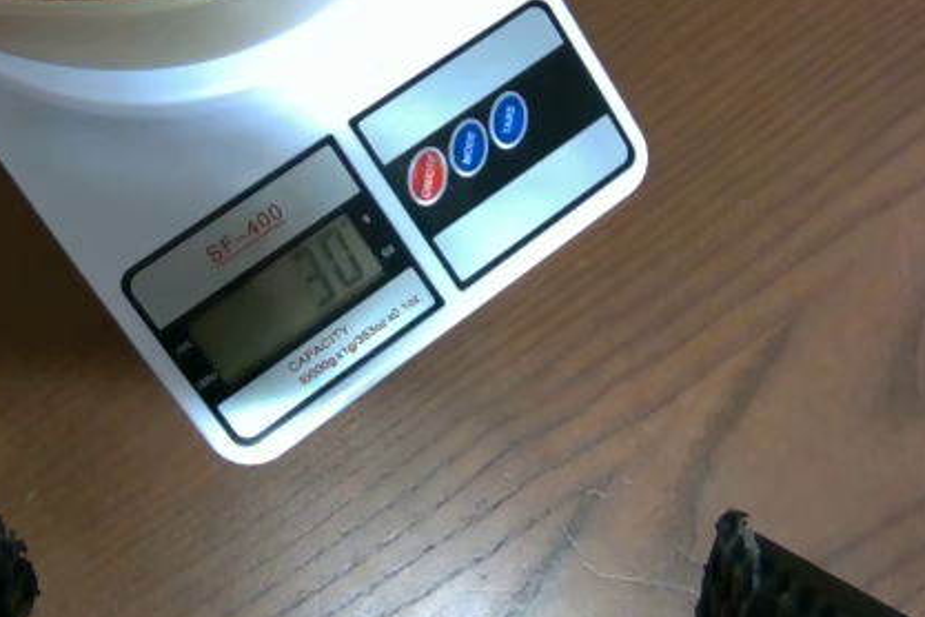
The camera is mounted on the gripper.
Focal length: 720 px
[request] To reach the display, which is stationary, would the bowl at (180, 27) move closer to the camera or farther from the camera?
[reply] Farther
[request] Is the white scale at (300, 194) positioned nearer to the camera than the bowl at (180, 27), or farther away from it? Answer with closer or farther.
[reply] Farther
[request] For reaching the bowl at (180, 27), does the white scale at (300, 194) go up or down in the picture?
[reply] Up
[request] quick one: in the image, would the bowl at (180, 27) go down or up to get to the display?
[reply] Down
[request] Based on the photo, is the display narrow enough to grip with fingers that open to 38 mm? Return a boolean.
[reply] True
